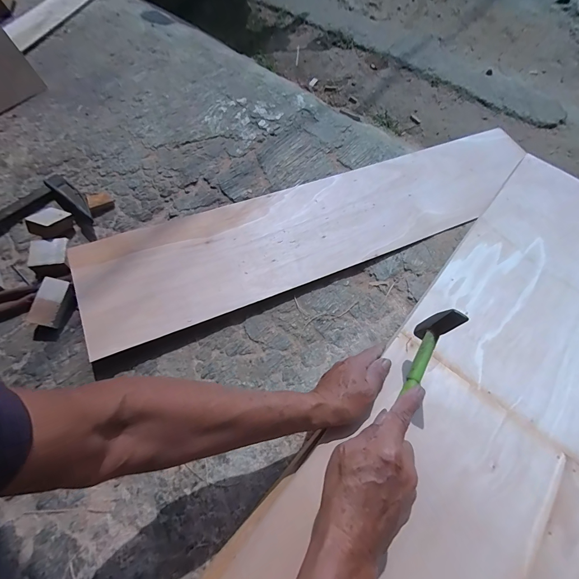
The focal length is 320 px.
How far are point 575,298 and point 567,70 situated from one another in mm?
1407

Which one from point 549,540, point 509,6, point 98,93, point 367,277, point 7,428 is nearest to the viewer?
point 7,428

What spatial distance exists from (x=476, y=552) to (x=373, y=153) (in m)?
0.764

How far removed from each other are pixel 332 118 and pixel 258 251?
485mm

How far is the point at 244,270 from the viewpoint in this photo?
0.602m

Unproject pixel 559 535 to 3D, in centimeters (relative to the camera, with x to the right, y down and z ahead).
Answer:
(31.4, 28.5, 36.9)

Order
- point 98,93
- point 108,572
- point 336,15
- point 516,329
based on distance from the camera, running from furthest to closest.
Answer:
point 336,15
point 98,93
point 516,329
point 108,572

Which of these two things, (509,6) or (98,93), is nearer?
(98,93)

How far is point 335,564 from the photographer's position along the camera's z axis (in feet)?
0.794

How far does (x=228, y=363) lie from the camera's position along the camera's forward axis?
0.542m

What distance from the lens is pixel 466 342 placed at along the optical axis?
473 mm

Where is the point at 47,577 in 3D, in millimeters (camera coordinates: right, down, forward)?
(-307, 364, 402)

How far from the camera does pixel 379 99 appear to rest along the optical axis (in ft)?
3.529

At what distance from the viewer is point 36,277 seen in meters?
0.579

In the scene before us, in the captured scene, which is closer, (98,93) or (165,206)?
(165,206)

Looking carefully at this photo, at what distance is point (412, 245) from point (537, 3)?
6.515 feet

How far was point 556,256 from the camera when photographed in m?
0.556

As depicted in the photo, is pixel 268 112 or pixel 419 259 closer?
pixel 419 259

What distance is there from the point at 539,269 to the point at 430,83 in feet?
2.926

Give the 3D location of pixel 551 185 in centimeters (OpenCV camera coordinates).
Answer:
(51.9, -20.6, 63.0)

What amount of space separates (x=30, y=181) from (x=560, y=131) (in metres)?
1.506

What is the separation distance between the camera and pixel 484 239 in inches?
22.12

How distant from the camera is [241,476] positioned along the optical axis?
46.6 centimetres
